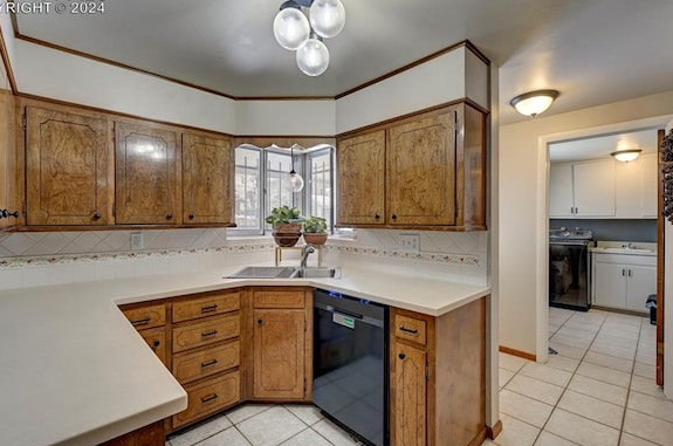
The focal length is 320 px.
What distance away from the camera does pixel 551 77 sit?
7.29 ft

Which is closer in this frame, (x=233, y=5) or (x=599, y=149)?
(x=233, y=5)

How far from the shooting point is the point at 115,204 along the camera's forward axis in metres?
2.09

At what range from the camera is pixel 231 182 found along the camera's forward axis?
104 inches

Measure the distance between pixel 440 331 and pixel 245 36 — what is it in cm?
195

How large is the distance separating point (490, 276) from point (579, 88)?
163cm

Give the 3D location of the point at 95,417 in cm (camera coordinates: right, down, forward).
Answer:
(-56, 45, 74)

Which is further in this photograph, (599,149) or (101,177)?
(599,149)

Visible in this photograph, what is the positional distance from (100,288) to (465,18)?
2.63 metres

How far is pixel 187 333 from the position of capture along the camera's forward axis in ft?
6.65

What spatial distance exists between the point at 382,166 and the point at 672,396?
2818 mm

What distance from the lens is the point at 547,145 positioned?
3041 millimetres

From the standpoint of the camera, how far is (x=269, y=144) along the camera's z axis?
8.91 feet

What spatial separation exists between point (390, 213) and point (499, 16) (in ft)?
4.08

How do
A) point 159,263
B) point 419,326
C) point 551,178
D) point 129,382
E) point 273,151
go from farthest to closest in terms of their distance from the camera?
point 551,178 → point 273,151 → point 159,263 → point 419,326 → point 129,382

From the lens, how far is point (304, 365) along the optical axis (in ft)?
7.43

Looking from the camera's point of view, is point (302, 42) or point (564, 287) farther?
point (564, 287)

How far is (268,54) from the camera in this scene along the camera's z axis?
6.58 ft

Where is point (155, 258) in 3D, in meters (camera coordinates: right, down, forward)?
(-1.41, 0.27, 2.47)

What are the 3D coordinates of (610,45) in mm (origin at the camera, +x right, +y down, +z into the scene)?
(1575, -1023, 1816)

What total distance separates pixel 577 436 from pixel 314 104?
302 cm

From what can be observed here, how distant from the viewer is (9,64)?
1.56 m

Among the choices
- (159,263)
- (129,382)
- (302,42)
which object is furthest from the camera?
(159,263)
